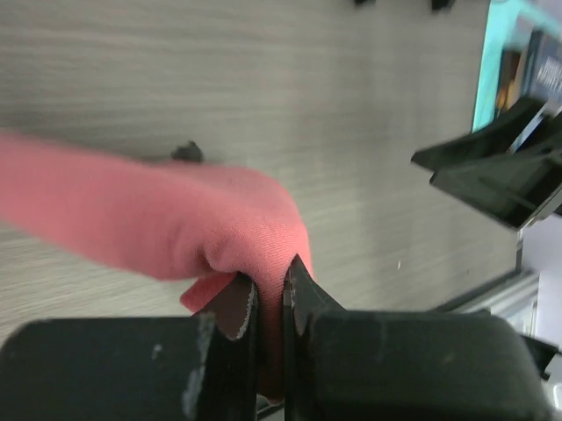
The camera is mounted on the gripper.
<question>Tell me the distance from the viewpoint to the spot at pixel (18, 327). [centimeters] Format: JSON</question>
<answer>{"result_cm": 27.3}</answer>
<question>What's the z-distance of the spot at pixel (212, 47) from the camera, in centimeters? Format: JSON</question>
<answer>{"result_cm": 32.4}</answer>
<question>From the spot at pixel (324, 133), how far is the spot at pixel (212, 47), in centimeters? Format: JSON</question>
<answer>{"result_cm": 15.6}</answer>
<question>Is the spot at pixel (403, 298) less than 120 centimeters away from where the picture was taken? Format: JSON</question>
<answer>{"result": true}</answer>
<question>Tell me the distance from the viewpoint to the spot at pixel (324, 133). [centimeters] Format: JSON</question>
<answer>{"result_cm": 40.6}</answer>
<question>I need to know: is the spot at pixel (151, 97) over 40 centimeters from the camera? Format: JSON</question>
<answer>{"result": false}</answer>
